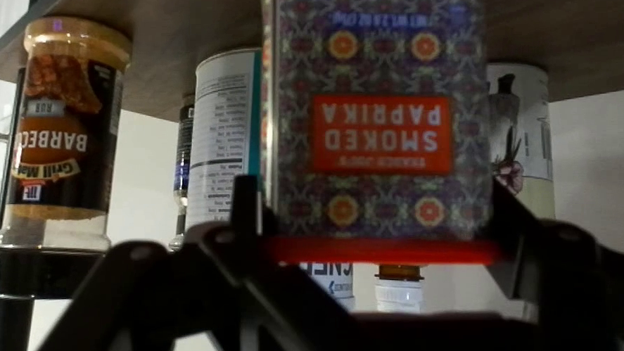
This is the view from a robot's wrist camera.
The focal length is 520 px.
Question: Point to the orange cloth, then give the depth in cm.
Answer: Orange cloth not found.

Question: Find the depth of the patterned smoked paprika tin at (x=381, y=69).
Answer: 13.9 centimeters.

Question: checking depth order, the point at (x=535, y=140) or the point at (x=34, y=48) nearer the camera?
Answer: The point at (x=34, y=48).

